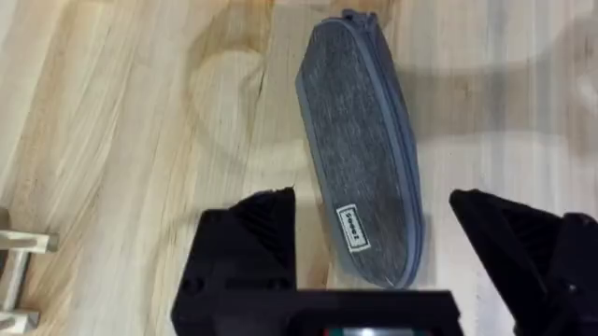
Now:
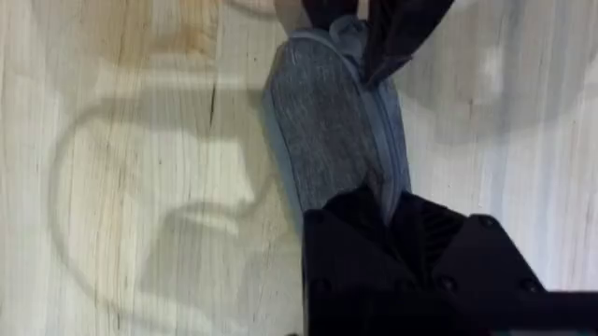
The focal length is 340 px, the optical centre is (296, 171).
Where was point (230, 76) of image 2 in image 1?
[275, 68]
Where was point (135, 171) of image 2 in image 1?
[203, 127]
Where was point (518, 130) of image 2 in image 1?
[512, 112]
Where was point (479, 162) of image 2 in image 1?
[478, 137]
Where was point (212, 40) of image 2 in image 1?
[265, 44]
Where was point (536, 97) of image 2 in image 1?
[527, 87]
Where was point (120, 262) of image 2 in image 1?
[183, 192]
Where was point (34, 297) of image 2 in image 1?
[120, 211]
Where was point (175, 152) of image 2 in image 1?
[232, 115]
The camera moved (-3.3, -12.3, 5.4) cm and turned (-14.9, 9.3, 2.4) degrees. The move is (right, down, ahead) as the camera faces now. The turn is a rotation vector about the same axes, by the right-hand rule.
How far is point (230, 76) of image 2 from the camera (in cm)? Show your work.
In image 1: (275, 68)
Lens distortion: small
With the camera's turn undone = (275, 68) rotated by (14.9, -9.3, -2.4) degrees = (205, -42)
Shift in y = -42 − 76 = -118 px
Pixels from centre = -42 − 171 = -213 px
Depth = (focal length × move down − pixels from centre × move ahead) / shift = (340 × (-12.3) − (-213) × 5.4) / (-118) = (-4182 − (-1150.2)) / (-118) = -3031.8 / (-118) = 25.7 cm
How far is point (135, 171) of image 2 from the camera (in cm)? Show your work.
In image 1: (203, 127)
Lens distortion: small
With the camera's turn undone = (203, 127) rotated by (14.9, -9.3, -2.4) degrees = (127, 31)
Shift in y = 31 − 171 = -140 px
Pixels from centre = 31 − 171 = -140 px
Depth = (focal length × move down − pixels from centre × move ahead) / shift = (340 × (-12.3) − (-140) × 5.4) / (-140) = (-4182 − (-756)) / (-140) = -3426 / (-140) = 24.5 cm
